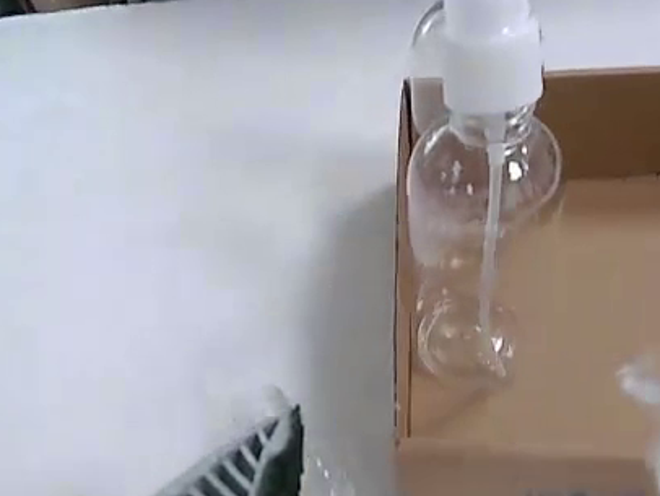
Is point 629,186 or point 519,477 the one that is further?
point 629,186

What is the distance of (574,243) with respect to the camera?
269mm

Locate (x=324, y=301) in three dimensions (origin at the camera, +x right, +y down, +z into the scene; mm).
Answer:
(-2, 20, 267)

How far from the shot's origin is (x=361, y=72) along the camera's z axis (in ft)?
1.155

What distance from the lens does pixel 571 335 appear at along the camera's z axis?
0.803 feet

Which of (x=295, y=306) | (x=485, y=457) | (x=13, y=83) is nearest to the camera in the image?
(x=485, y=457)

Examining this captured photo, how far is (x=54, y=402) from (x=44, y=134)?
148 millimetres

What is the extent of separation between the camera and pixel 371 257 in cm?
27.8

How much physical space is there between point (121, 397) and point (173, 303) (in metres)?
0.041

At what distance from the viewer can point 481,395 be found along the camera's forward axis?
0.234 meters

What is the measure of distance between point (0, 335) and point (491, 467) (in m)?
0.186

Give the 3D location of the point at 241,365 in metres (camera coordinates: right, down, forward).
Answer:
(-0.030, 0.040, 0.252)

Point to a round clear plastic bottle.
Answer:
(481, 243)

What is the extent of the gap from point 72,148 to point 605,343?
9.58 inches

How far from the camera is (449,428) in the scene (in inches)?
8.92

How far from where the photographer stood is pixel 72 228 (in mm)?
307

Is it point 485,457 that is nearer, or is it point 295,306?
point 485,457

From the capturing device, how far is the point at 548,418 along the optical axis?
226mm
